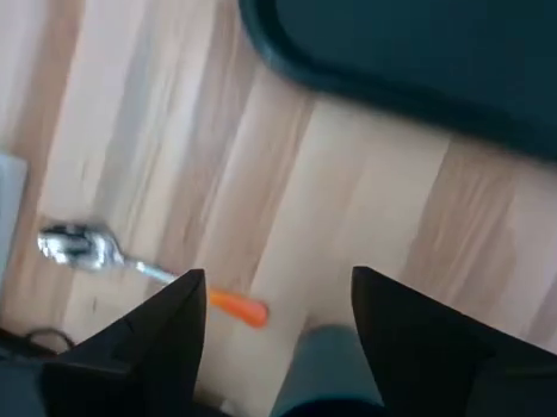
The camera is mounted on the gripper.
| depth at the dark cup at (327, 380) | 18 centimetres |
| the spoon at (146, 268) sideways distance from gripper | Left by 8 centimetres |
| required lateral move for the dark cup at (327, 380) | Right |
| end effector to the spoon at (146, 268) axial | 17 centimetres |
